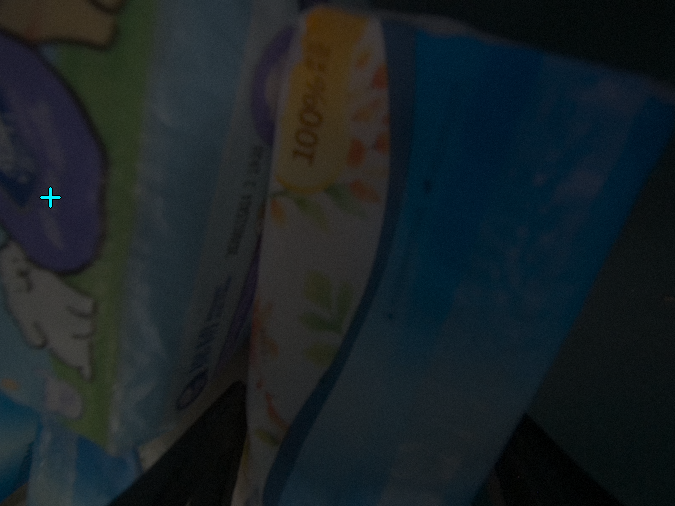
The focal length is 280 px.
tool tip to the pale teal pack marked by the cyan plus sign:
3.6 inches
